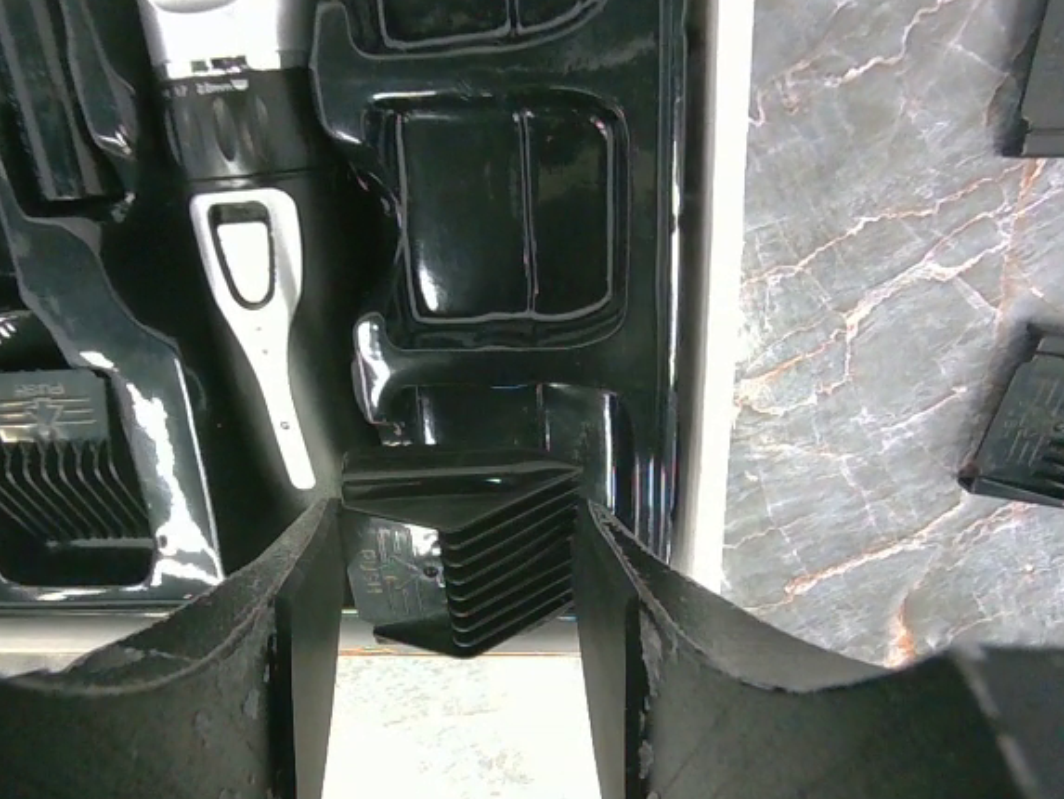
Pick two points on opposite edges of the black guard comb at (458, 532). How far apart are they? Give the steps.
Physical size ≈ 4.2 cm
Endpoints: (455, 655), (461, 454)
Apparent size = √((461 - 455)² + (655 - 454)²) = 201 px
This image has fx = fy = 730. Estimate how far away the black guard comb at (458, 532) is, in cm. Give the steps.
Distance from the camera = focal length × physical size / apparent size = 730 × 4.2 / 201 = 15.3 cm
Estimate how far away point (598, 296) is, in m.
0.158
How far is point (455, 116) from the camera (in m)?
0.149
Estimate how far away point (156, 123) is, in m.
0.155
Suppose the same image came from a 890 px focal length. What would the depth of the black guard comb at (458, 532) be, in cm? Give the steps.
Distance from the camera = focal length × physical size / apparent size = 890 × 4.2 / 201 = 18.6 cm
